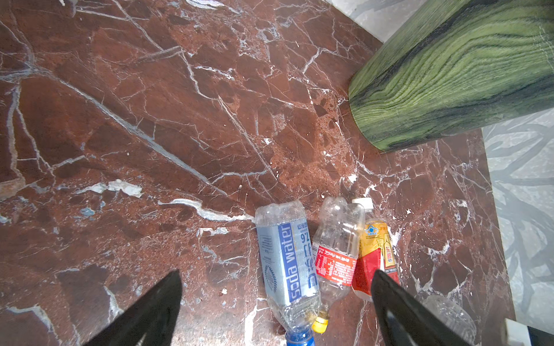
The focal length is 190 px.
1. Out of the red label at (335, 265) and the blue-capped bottle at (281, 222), which is closer to the end effector?
the blue-capped bottle
2. In this picture, how far from the camera is the yellow cap?
24.1 centimetres
3. L/R offset to the yellow cap from the tips?
5.7 centimetres right
